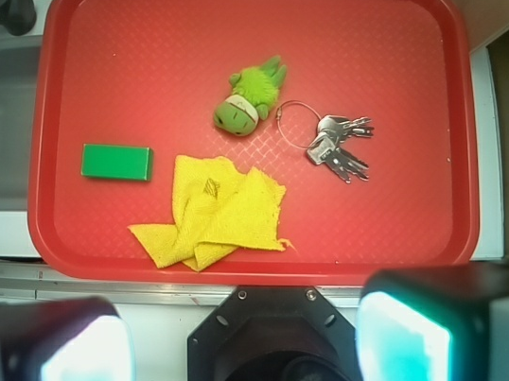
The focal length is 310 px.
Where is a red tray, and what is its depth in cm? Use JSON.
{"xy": [414, 230], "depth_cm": 28.7}
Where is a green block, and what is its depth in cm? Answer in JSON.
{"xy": [116, 161], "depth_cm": 27.2}
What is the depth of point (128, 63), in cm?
29.1
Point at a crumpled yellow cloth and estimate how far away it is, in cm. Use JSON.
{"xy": [215, 211], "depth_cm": 26.9}
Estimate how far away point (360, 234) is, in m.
0.285
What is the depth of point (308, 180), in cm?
28.7
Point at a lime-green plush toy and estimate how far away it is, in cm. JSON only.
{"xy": [249, 96], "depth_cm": 25.6}
